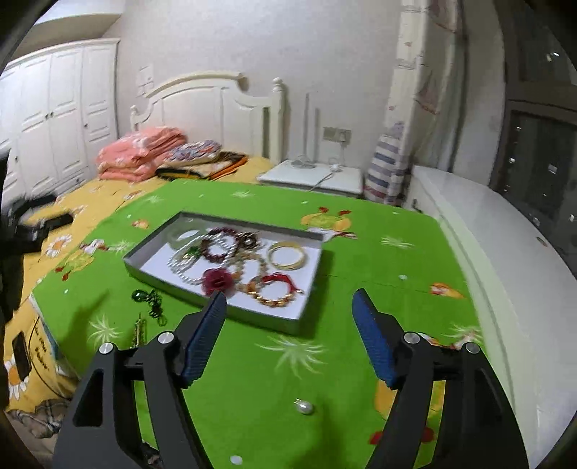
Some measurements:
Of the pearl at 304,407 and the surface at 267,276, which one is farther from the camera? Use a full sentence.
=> Given the surface at 267,276 and the pearl at 304,407, the farther one from the lens is the surface at 267,276.
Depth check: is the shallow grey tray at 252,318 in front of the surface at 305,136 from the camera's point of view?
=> yes
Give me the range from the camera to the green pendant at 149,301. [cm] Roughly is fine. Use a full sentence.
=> Relative to the camera, the green pendant at 149,301 sits at a depth of 26 cm.
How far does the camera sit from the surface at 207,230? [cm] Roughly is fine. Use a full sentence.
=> In this image, the depth of the surface at 207,230 is roughly 39 cm.
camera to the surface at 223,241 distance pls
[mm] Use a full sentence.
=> Relative to the camera, the surface at 223,241 sits at a depth of 380 mm.
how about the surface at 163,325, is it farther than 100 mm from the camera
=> yes
